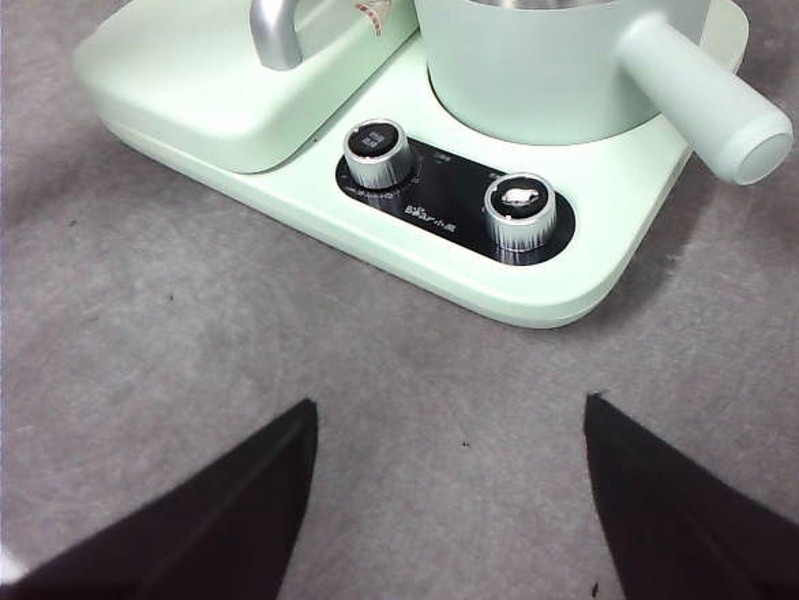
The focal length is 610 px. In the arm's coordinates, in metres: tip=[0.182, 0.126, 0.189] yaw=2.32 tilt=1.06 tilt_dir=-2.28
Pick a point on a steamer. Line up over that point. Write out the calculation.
Steamer: at (559, 62)
Where the gripper would land: (522, 599)
Gap right in the image ≈ 0.040 m
Gap up in the image ≈ 0.195 m
Image right, in the arm's axes = (cos(yaw), sin(yaw)) = (cos(2.32), sin(2.32)) = (-0.681, 0.732)
Image up, in the arm's axes = (-sin(yaw), cos(yaw)) = (-0.732, -0.681)
Move = gap right * image right + gap up * image up = 0.040 * (-0.681, 0.732) + 0.195 * (-0.732, -0.681) = (-0.170, -0.104) m
Goal = tip + move = (0.182, 0.126) + (-0.170, -0.104) = (0.012, 0.022) m
Length of the move = sqrt((-0.170)^2 + (-0.104)^2) = 0.199 m
Already lined up (within 0.02 m)? 0.199 >= 0.02, so no
